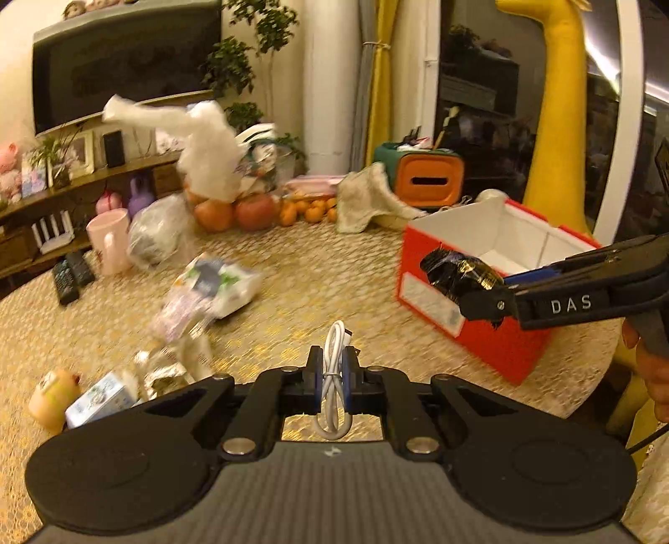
Find the distance between pixel column 144, row 72 and the camera.
a: 7.4 ft
b: 4.0 ft
c: 13.4 ft
b
Need depth of pixel column 332, row 304 from the camera.
a: 1.3 ft
b: 2.4 ft
a
Straight-line distance, pixel column 489, row 53 to pixel column 379, row 260?
a: 7.6 ft
b: 10.9 ft
a
pixel column 534, row 51 further than 3.8 ft from cam
a: No
b: Yes
b
Determine the additional camera distance of pixel column 505, row 173 over pixel column 379, row 260.
a: 13.6 ft
b: 2.9 ft
c: 6.3 ft
d: 29.3 ft
c
Give me the depth of pixel column 489, row 53.
a: 10.1 ft
b: 5.5 ft
b
Less than 10 ft from the camera: is that where pixel column 454, row 102 is?
a: No
b: Yes
b
